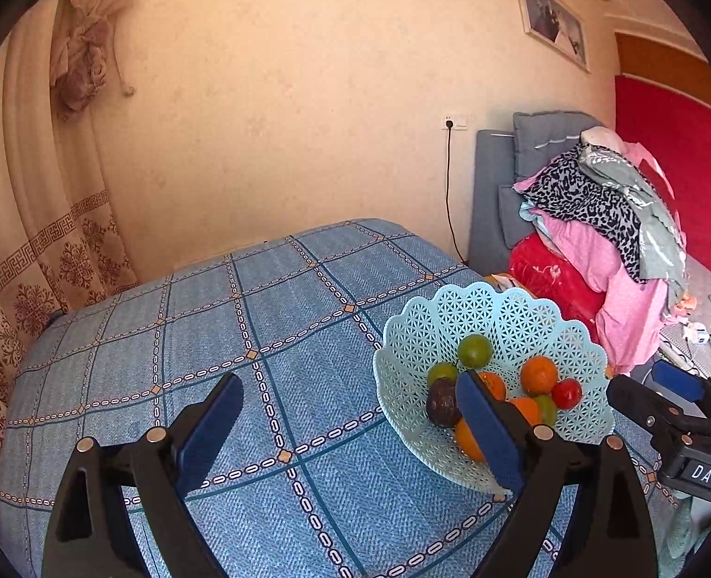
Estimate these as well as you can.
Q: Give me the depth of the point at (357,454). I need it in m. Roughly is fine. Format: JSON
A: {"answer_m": 0.20}
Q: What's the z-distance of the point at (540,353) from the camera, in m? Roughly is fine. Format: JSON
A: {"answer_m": 0.24}
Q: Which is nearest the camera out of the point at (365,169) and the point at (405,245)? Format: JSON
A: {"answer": "point at (405,245)"}
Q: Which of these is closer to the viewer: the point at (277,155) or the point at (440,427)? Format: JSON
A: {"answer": "point at (440,427)"}
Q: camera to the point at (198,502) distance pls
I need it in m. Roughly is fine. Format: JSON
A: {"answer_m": 0.16}
